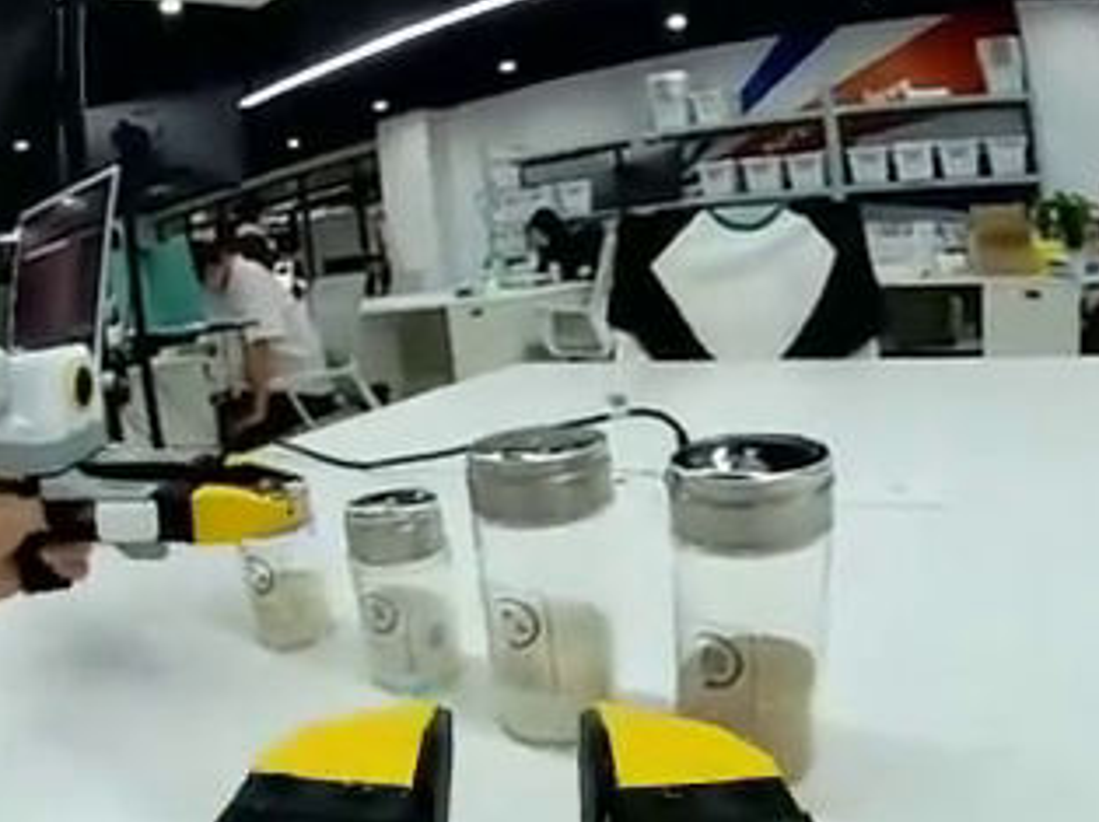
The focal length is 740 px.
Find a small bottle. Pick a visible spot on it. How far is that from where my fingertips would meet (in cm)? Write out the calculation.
Where the fingertips would meet: at (574, 680), depth ~ 12.8 cm
Small bottle: at (400, 554), depth ~ 31.2 cm
Ahead = object depth - fingertip depth = 31.2 - 12.8 = 18.4 cm
Right of the fingertips ~ -6.0 cm
Down from the fingertips ~ 2.1 cm
Total distance = sqrt(ahead**2 + right**2 + down**2) = sqrt(18.4**2 + (-6.0)**2 + 2.1**2) = 19.5 cm
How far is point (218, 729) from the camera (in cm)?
29.2
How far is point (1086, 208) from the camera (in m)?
2.296
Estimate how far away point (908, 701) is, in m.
0.254
